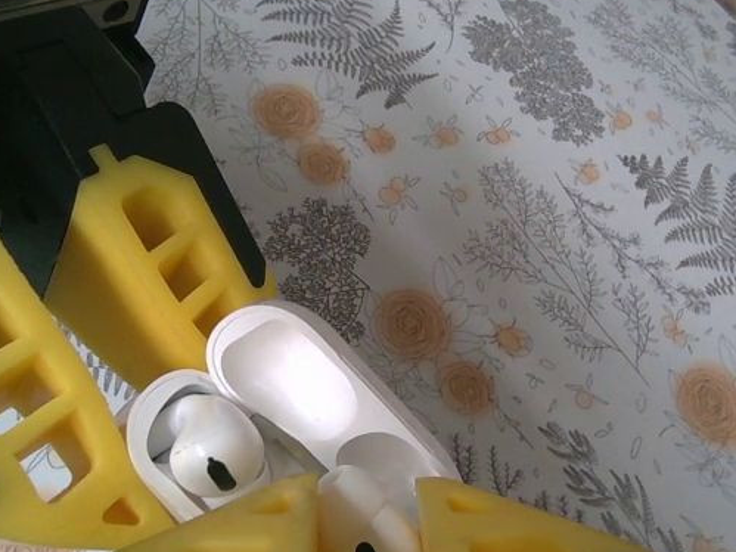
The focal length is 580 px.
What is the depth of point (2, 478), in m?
0.080
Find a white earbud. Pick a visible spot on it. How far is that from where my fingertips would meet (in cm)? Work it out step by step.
Where the fingertips would meet: at (370, 504), depth ≈ 9.3 cm
White earbud: at (219, 455), depth ≈ 9.0 cm
Forward = object depth − fingertip depth = 9.0 − 9.3 = -0.3 cm
Right of the fingertips ≈ -2.4 cm
Down from the fingertips ≈ -0.9 cm
Total distance = √(forward² + right² + down²) = √((-0.3)² + (-2.4)² + (-0.9)²) = 2.6 cm
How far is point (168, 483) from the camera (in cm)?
9.4
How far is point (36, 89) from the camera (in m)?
0.089
